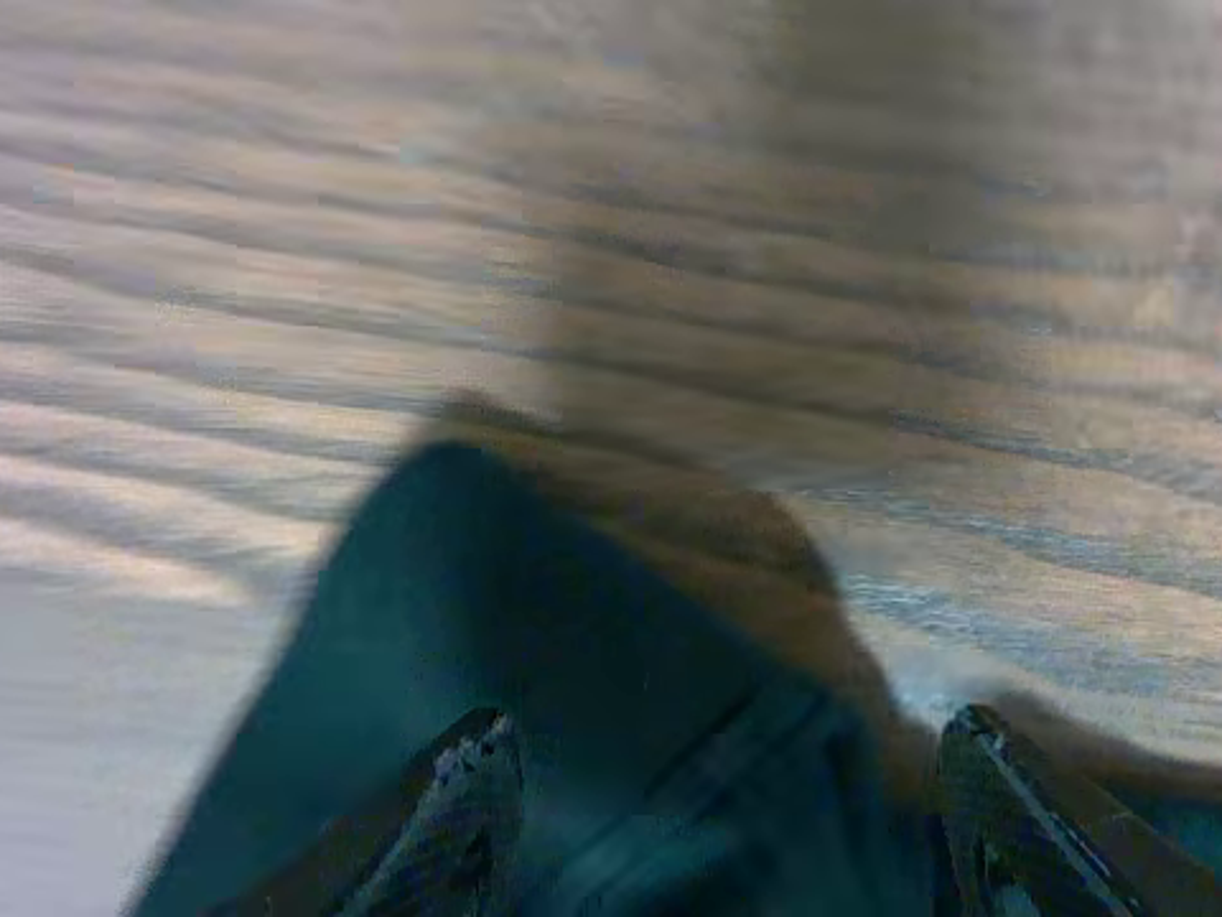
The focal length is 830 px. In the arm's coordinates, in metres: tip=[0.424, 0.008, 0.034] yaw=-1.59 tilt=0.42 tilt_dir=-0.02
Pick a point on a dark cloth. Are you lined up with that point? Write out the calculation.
Dark cloth: pixel (474, 612)
Where the gripper would land: (726, 651)
Gap right in the picture ≈ -0.042 m
Gap up in the picture ≈ 0.006 m
Picture right, in the arm's axes = (cos(yaw), sin(yaw)) = (cos(-1.59), sin(-1.59)) = (-0.019, -1.000)
Picture up, in the arm's axes = (-sin(yaw), cos(yaw)) = (1.000, -0.019)
Move = gap right × picture right + gap up × picture up = -0.042 × (-0.019, -1.000) + 0.006 × (1.000, -0.019) = (0.007, 0.042) m
New position = tip + move = (0.424, 0.008) + (0.007, 0.042) = (0.431, 0.050) m
Length of the move = √(0.007² + 0.042²) = 0.043 m
Lined up (within 0.02 m)? 0.043 ≥ 0.02, so no
